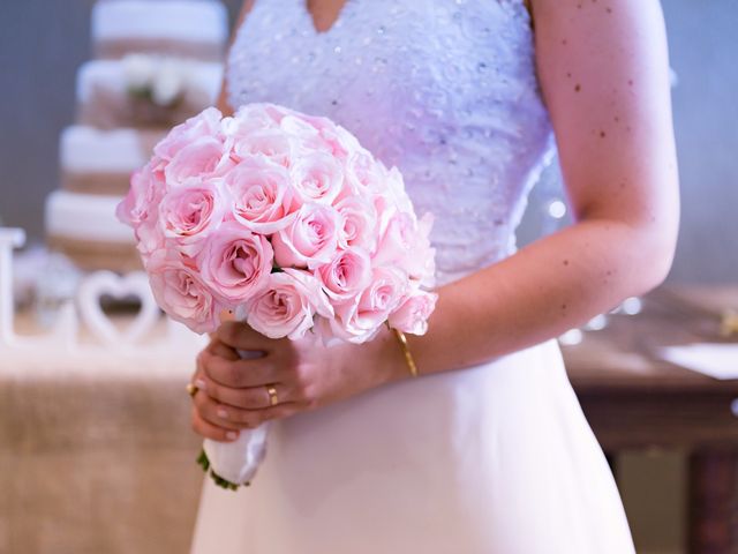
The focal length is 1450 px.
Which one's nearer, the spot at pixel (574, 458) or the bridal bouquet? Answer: bridal bouquet
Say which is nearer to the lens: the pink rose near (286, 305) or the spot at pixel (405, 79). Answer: pink rose near (286, 305)
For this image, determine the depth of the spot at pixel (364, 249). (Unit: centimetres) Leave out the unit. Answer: 98.1
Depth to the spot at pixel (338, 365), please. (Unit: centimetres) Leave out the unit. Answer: 110.2
